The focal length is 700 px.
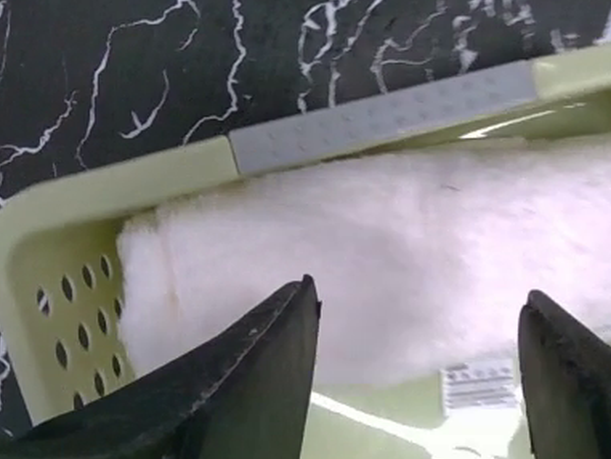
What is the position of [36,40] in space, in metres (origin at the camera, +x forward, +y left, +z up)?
(0.254, 0.091, 0.065)

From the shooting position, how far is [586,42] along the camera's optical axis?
0.824ft

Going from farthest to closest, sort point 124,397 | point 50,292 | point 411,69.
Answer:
point 411,69
point 50,292
point 124,397

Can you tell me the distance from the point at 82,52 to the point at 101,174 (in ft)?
0.31

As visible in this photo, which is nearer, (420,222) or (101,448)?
(101,448)

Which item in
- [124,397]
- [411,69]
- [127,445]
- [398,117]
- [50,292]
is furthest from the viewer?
[411,69]

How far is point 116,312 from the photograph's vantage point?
22.7 cm

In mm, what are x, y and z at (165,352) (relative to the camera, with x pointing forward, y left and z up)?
(196, 36, -33)

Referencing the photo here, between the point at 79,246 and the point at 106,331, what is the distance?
2.8 centimetres

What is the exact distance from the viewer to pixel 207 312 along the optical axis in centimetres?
19.2

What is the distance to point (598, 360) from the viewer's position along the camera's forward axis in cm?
9.4

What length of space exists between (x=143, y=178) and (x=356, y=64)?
4.19 inches

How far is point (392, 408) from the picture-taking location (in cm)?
27.1

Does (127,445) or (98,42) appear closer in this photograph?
(127,445)

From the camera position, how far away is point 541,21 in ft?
0.82

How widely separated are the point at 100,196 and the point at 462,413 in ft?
0.55

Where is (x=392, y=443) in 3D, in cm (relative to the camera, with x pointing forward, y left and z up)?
(27.4, -3.5, -8.4)

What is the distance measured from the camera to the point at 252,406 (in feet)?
0.32

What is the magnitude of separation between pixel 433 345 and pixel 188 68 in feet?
0.44

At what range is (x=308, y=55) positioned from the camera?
0.25 metres

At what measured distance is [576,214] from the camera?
0.624ft

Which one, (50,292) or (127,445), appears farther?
(50,292)

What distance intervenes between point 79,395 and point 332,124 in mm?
101
